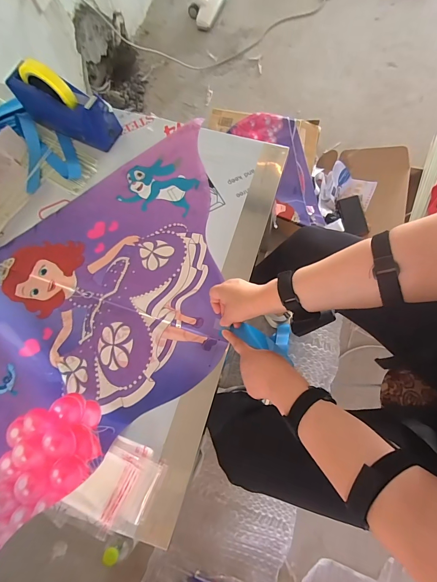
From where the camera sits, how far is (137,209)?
65.2 centimetres

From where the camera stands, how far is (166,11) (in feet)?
4.55

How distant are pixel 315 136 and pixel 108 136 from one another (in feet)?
2.36

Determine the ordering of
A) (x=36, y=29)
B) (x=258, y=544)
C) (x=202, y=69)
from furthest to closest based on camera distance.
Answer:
(x=202, y=69)
(x=36, y=29)
(x=258, y=544)

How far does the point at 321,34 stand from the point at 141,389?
1.59 m

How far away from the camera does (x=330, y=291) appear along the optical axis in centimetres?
38.9

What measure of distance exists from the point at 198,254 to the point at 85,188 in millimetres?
288

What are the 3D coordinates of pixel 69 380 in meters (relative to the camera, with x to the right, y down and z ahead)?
(-0.266, 0.164, 0.560)

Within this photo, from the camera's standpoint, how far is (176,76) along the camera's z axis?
1.33m

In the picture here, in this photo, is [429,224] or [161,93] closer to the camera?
[429,224]

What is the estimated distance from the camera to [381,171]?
104.9 centimetres

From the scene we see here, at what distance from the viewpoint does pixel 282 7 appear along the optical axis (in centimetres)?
136.4

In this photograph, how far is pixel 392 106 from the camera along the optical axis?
118.6cm

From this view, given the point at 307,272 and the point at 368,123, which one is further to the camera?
the point at 368,123

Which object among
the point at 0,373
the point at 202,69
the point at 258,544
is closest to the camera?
the point at 0,373

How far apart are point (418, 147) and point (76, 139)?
121.0cm

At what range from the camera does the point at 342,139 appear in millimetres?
1193

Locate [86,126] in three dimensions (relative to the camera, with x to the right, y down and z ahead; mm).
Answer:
(-265, -334, 661)

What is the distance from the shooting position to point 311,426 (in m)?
0.34

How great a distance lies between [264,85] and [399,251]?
1.24 meters

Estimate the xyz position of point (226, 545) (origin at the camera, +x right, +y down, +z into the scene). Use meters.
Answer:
(0.024, 0.707, 0.799)

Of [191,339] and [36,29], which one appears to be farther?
[36,29]

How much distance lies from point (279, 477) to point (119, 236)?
1.750 ft
